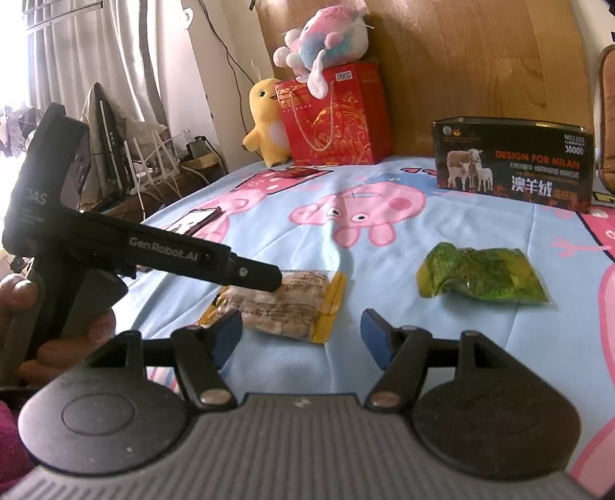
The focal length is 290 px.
Tell me the distance between the camera and the green crinkled snack packet at 484,277. No need to be exact. 0.15 meters
depth from camera for the point at 424,181
No need to be exact. 0.36 meters
how far away is the point at 450,278 from the camera in this shot
No need to be exact. 0.15 meters
Please verify whether the lens is less than 0.3 meters from the point at 301,150. No
Say whether the point at 479,340 is located less than 0.059 meters from the camera that shot this. No
i need the depth for the point at 343,97
No need to be exact. 0.47 meters
Could you estimate how far the point at 208,31 is from the camera? No need to be exact. 0.67 meters
Distance of the point at 216,217 relative to the point at 450,278? No need to be exact. 0.34 meters
